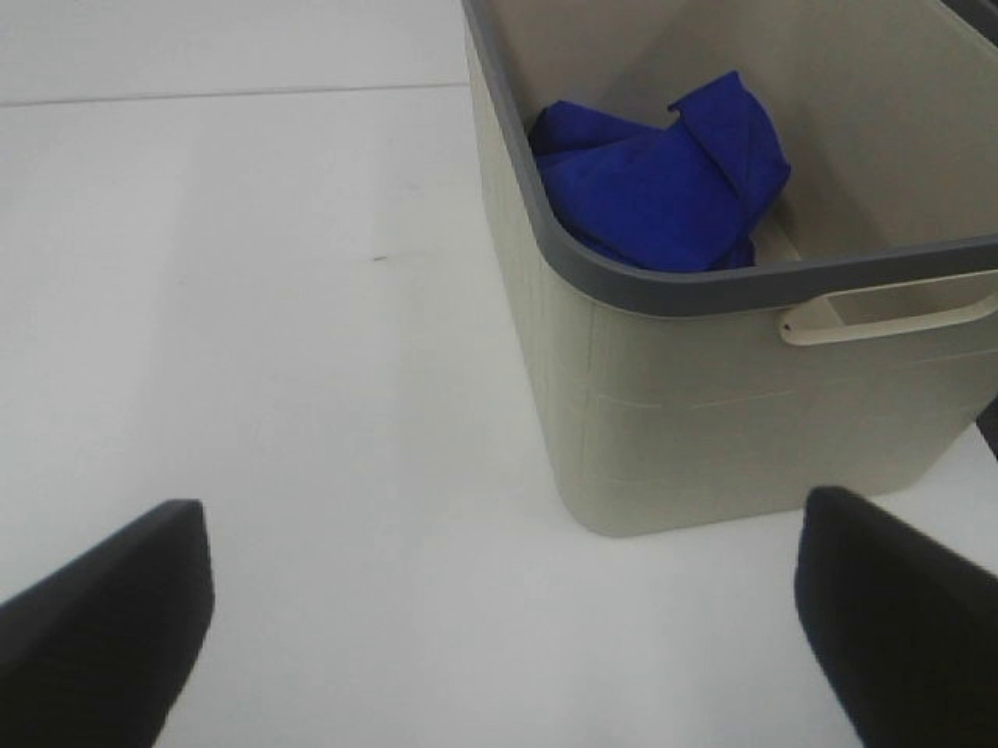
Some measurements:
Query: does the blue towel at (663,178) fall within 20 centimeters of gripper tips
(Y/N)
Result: N
